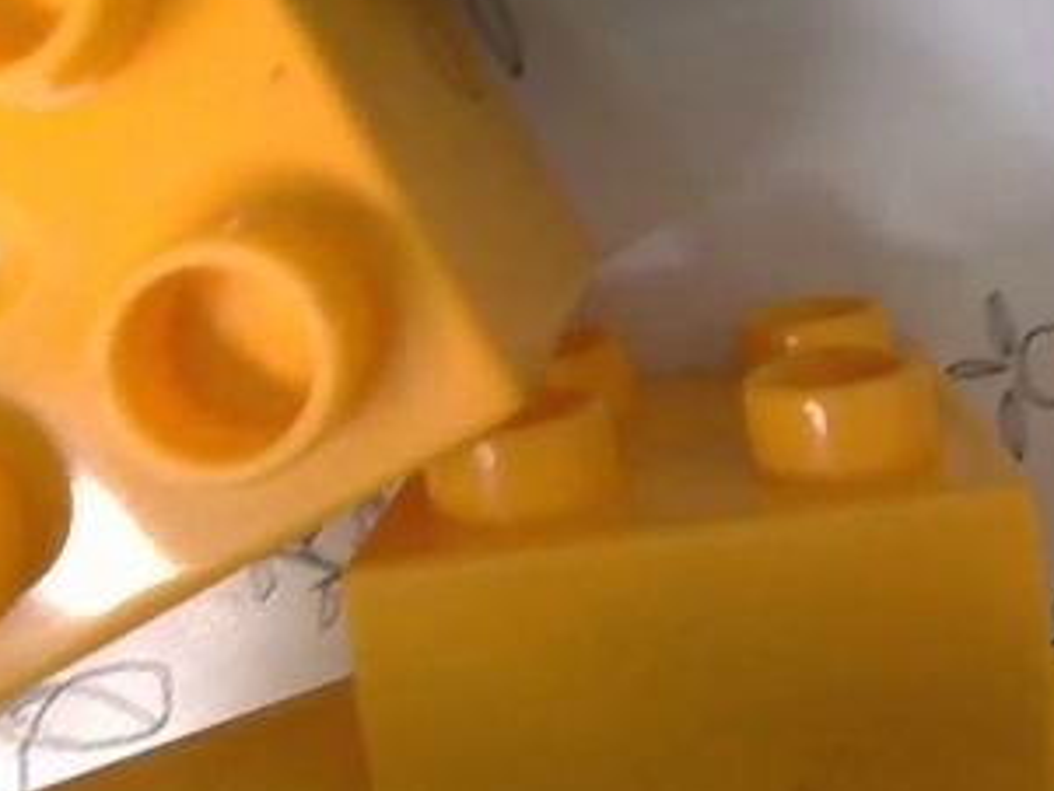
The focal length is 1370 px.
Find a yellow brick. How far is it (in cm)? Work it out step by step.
Position in the image: (709, 719)
Endpoints: (366, 723), (1050, 658)
Apparent size = sqrt((1050 - 366)^2 + (723 - 658)^2) = 687 px
Real size ≈ 3.1 cm
Depth = focal length * real size / apparent size = 1370 * 3.1 / 687 = 6.2 cm
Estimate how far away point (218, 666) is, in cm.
9.3
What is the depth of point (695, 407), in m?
0.082
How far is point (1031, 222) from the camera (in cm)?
9.1
